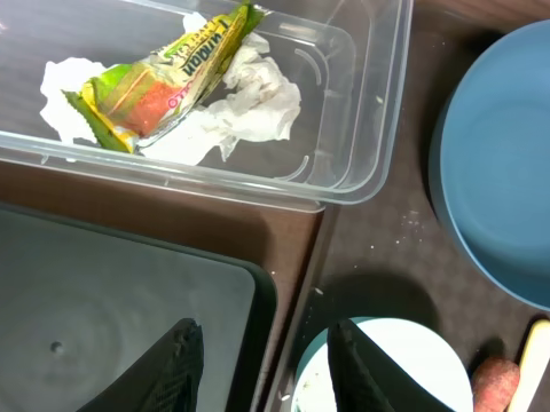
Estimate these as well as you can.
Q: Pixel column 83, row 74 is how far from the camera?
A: About 21.3 centimetres.
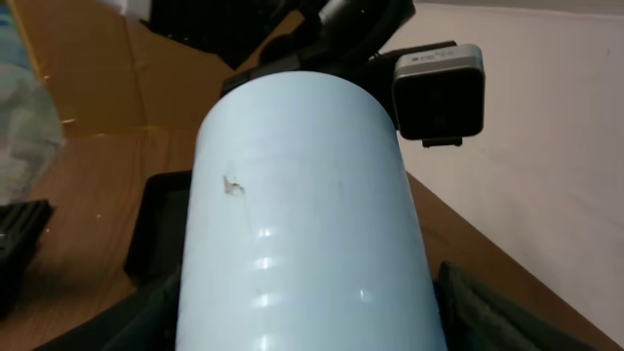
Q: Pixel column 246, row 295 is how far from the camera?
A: About 6.6 centimetres.
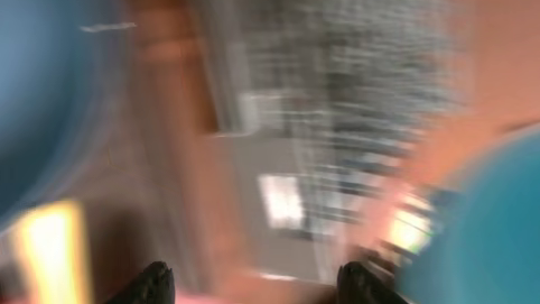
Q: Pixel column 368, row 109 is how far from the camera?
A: About 52.1 centimetres.
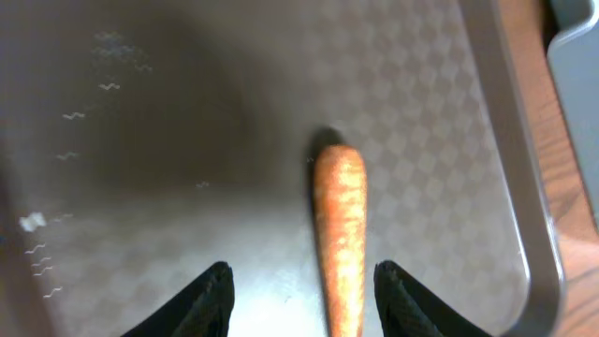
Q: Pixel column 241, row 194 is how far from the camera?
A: About 16.6 centimetres.
